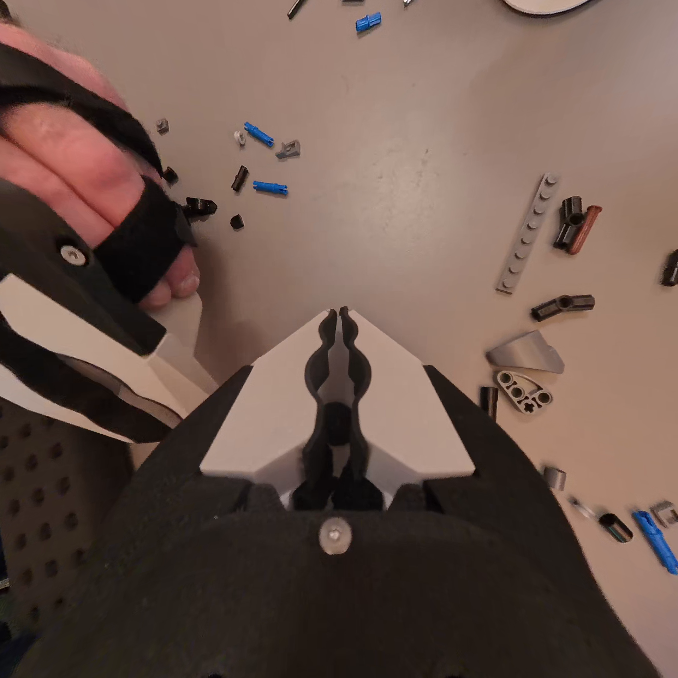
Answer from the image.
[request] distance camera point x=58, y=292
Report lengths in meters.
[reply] 0.081 m
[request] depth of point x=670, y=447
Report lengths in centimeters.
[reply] 12.5 cm
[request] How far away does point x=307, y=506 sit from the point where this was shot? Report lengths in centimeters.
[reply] 15.9 cm
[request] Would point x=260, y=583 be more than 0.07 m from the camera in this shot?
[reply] no
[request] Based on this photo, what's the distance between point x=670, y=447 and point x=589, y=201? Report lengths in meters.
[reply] 0.119 m
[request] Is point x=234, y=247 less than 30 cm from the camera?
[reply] yes
